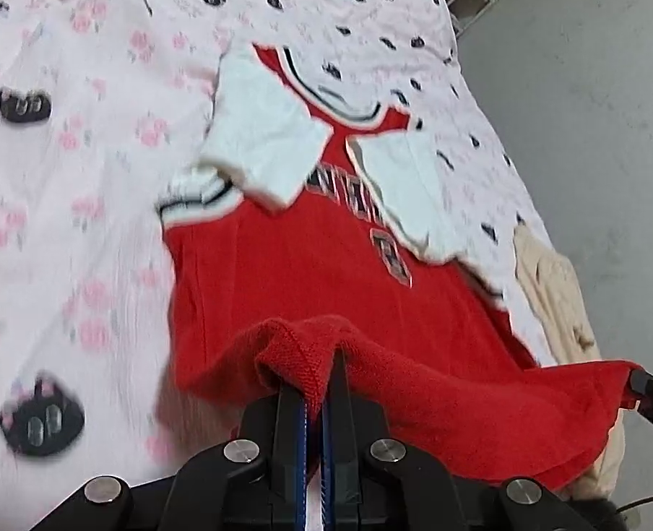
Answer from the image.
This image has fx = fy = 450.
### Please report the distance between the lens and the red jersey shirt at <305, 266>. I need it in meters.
about 0.262 meters

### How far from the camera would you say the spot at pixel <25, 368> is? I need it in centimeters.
about 12.9 centimeters

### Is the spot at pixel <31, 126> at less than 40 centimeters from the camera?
yes

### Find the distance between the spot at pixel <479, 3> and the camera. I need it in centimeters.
about 193.9 centimeters

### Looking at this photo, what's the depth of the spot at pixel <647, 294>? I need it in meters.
about 1.136 meters

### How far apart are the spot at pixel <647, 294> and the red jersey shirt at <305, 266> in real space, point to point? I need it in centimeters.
about 135.6 centimeters

